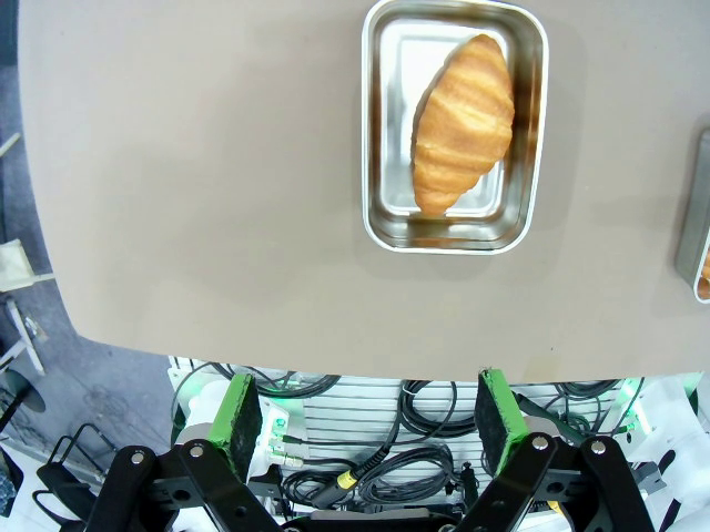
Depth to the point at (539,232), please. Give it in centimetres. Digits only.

34.2

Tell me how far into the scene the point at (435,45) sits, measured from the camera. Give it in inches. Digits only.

10.8

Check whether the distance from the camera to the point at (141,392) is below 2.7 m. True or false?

true

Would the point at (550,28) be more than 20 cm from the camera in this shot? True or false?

true

